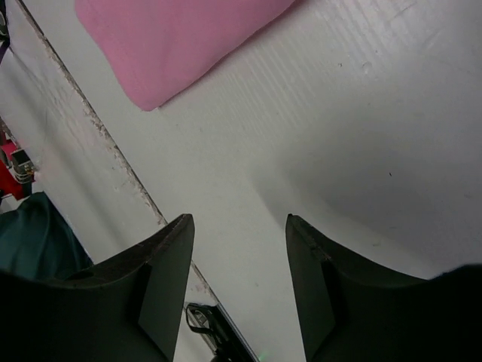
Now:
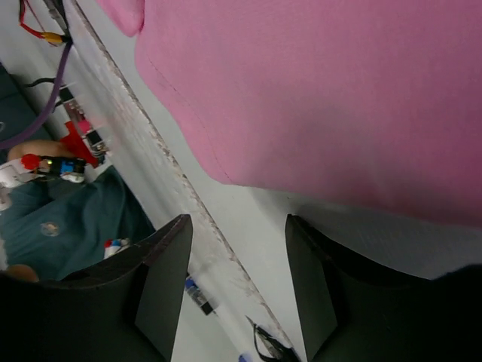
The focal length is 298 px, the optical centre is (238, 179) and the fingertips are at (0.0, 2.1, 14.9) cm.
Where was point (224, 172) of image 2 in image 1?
[142, 88]
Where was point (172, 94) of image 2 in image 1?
[103, 29]
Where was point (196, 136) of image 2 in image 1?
[121, 68]
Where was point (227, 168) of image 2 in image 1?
[145, 82]
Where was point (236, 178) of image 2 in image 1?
[154, 90]
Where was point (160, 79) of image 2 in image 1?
[93, 14]
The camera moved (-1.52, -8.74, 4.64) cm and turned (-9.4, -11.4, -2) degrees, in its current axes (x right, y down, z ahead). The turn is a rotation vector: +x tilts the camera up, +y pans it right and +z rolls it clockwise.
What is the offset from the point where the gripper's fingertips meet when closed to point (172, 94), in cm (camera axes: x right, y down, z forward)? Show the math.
In image 1: (103, 29)
Lens distortion: small
With the camera's turn undone = (103, 29) rotated by (9.4, 11.4, 2) degrees = (166, -29)
Disparity in y = -29 − 94 = -123 px
Pixels from centre = -29 − 179 = -208 px
Depth = (focal length × move down − pixels from centre × move ahead) / disparity = (298 × (-8.74) − (-208) × 4.64) / (-123) = (-2604.52 − (-965.12)) / (-123) = -1639.4 / (-123) = 13.3 cm
Right of the camera = (x − centre x) × depth / focal length = (172 − 238) × 13.3 / 298 = -2.9 cm
Down from the camera = (y − centre y) × depth / focal length = (94 − 179) × 13.3 / 298 = -3.8 cm
Offset = (right, down, depth) − fingertips = (-2.9, -3.8, 13.3) − (0.0, 2.1, 14.9) = (-2.9, -5.9, -1.6) cm
Between the fingers? no
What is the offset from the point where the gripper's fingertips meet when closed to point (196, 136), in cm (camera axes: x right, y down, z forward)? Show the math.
In image 1: (121, 68)
Lens distortion: small
With the camera's turn undone = (121, 68) rotated by (9.4, 11.4, 2) degrees = (184, 13)
Disparity in y = 13 − 136 = -123 px
Pixels from centre = 13 − 179 = -166 px
Depth = (focal length × move down − pixels from centre × move ahead) / disparity = (298 × (-8.74) − (-166) × 4.64) / (-123) = (-2604.52 − (-770.24)) / (-123) = -1834.28 / (-123) = 14.9 cm
Right of the camera = (x − centre x) × depth / focal length = (196 − 238) × 14.9 / 298 = -2.1 cm
Down from the camera = (y − centre y) × depth / focal length = (136 − 179) × 14.9 / 298 = -2.2 cm
Offset = (right, down, depth) − fingertips = (-2.1, -2.2, 14.9) − (0.0, 2.1, 14.9) = (-2.1, -4.3, 0.0) cm
Between the fingers? no
